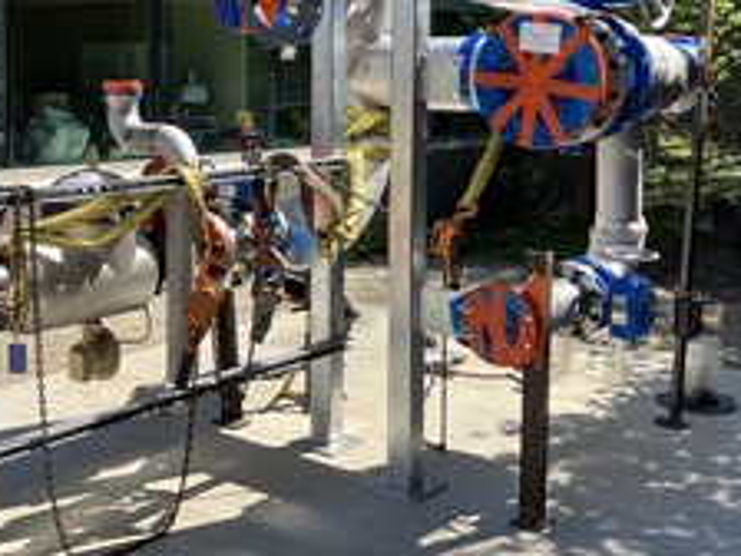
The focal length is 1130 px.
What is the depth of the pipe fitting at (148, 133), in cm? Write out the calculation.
Edges: (104, 80), (182, 167)
Real size ≈ 46.6 cm
Apparent size = √((182 − 104)² + (167 − 80)²) = 117 px
Depth = focal length × real size / apparent size = 1130 × 46.6 / 117 = 450.1 cm
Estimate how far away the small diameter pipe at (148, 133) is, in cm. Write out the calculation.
Edges: (104, 80), (182, 167)
Real size ≈ 46.6 cm
Apparent size = √((182 − 104)² + (167 − 80)²) = 117 px
Depth = focal length × real size / apparent size = 1130 × 46.6 / 117 = 450.1 cm
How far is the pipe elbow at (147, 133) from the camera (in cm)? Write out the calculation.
Edges: (106, 80), (184, 167)
Real size ≈ 46.6 cm
Apparent size = √((184 − 106)² + (167 − 80)²) = 117 px
Depth = focal length × real size / apparent size = 1130 × 46.6 / 117 = 450.1 cm
